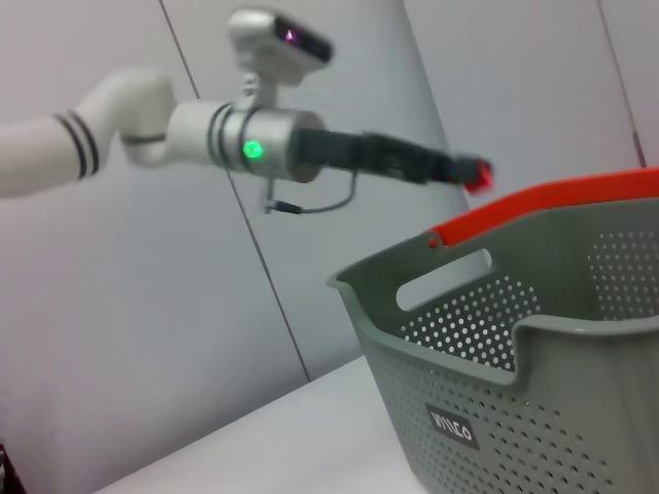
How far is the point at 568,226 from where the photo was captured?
0.61 m

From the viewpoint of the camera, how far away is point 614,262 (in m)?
0.57

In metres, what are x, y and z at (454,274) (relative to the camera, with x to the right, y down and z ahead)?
(0.190, 0.040, 0.994)

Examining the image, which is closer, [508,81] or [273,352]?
[508,81]

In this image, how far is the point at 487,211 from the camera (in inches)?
24.59

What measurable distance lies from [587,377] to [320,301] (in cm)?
68.2

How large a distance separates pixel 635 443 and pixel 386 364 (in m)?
0.23

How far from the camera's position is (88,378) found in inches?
33.07

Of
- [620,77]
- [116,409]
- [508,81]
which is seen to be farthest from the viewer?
[116,409]

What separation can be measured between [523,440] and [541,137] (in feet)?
1.53

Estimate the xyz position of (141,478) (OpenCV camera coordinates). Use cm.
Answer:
(-24.4, 28.8, 79.2)

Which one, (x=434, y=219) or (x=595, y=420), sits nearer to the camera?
(x=595, y=420)

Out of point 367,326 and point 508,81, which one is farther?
point 508,81

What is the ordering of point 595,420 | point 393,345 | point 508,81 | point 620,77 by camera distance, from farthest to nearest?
point 508,81 → point 620,77 → point 393,345 → point 595,420

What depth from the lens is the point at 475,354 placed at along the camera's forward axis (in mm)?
623

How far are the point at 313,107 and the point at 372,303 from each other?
428mm

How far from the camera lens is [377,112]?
94.6 cm

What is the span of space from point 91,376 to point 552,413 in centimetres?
69.4

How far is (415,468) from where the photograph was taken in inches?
21.00

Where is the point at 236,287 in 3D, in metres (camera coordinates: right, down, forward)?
(-0.143, 0.055, 0.898)

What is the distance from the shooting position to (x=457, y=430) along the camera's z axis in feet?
1.34

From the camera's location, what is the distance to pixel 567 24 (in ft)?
2.01

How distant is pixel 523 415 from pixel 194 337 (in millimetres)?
631
